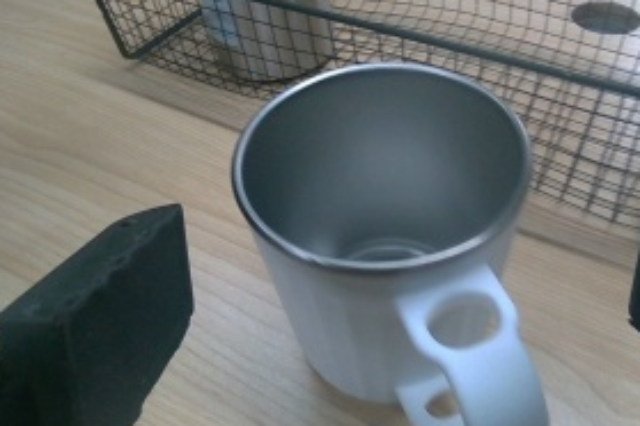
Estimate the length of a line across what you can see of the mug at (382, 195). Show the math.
Physical span ~ 12.0 cm
Endpoints: (373, 64), (398, 402)
Span in pixels = sqrt((398 - 373)**2 + (402 - 64)**2) = 339 px
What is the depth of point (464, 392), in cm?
11.1
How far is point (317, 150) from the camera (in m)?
0.190
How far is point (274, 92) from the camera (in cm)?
34.0
